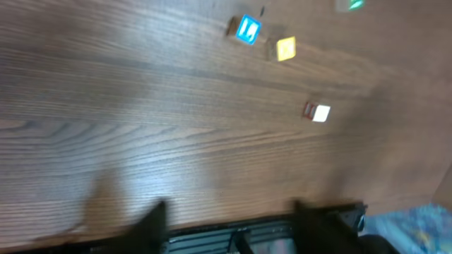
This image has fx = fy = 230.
Is the blue block on the gripper's right or left side?
right

How far should the fingers shift up or down, in the wrist frame, to be in line with the blue block, in meters? Number only. Use signs: + is up.
0.060

The blue block: how far in front of the fingers, along the direction the hand points, in meters? Number only.
0.273

